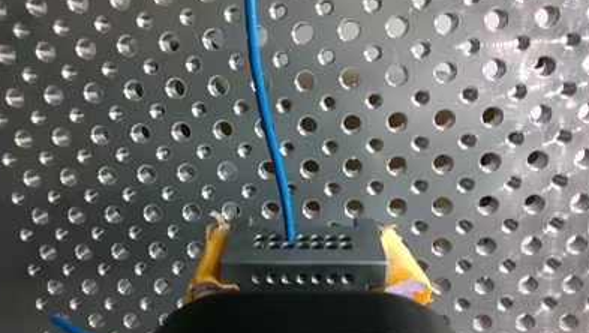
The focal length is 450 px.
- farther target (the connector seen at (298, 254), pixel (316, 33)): pixel (316, 33)
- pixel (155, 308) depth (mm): 235
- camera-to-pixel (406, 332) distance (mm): 78
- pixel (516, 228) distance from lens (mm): 207
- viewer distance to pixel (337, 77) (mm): 200
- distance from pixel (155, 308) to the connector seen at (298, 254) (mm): 148
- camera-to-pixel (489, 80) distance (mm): 194
